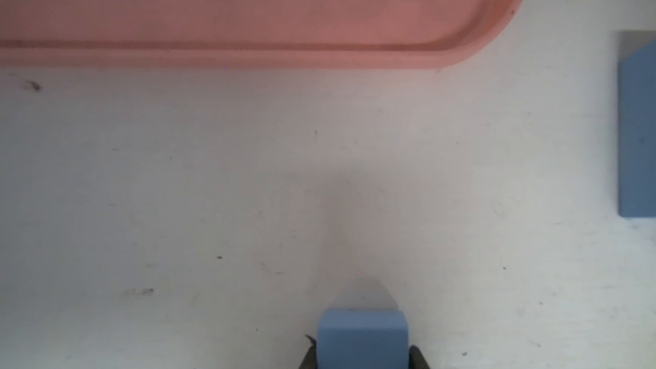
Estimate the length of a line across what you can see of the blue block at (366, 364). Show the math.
Real size ≈ 2.9 cm
Edges: (317, 364), (408, 364)
Size in the image = 408 - 317 = 91 px
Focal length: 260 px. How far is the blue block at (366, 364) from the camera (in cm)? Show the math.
Depth = focal length · real size / size in the image = 260 · 2.9 / 91 = 8.3 cm
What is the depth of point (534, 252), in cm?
9.9
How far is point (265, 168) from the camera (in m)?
0.099
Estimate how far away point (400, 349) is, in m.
0.082
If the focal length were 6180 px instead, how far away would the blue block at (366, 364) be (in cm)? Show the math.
Depth = focal length · real size / size in the image = 6180 · 2.9 / 91 = 196.9 cm
